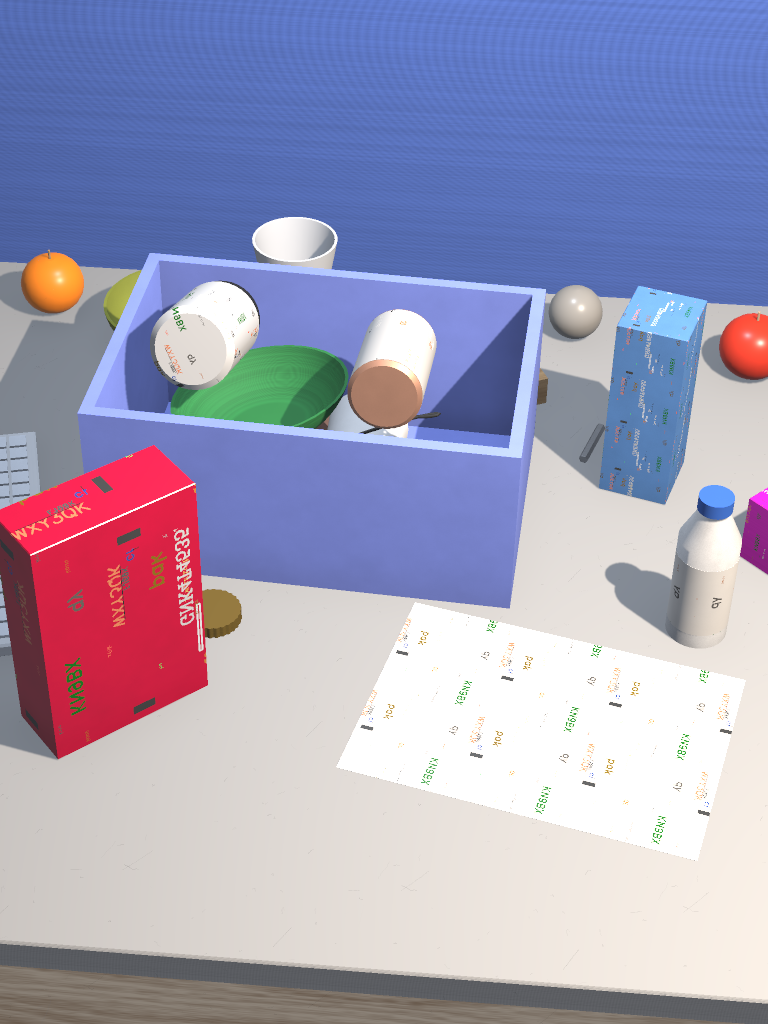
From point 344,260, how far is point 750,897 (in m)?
1.184

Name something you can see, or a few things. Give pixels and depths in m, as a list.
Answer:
- cap [220, 613]: 1.674 m
- ball [575, 312]: 1.988 m

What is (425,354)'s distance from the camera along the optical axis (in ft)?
5.559

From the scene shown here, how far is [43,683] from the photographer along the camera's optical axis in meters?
1.506

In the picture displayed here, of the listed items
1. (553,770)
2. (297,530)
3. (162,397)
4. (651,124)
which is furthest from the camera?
(651,124)

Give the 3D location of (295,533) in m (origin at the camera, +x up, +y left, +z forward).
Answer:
(-0.019, 0.078, 1.682)

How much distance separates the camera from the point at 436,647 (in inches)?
65.41

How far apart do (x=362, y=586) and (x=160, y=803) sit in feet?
0.977

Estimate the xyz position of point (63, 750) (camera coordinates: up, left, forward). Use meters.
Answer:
(-0.193, 0.260, 1.551)

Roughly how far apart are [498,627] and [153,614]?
32.3 cm

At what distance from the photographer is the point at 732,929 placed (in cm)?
143.2

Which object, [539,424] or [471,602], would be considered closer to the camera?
[471,602]

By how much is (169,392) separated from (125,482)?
45.0cm

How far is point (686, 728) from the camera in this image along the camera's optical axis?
5.220 ft

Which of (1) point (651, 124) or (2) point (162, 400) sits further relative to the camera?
(1) point (651, 124)

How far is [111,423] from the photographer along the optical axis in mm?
1633

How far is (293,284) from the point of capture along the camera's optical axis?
1.815 metres

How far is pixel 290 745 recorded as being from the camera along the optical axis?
1570 millimetres
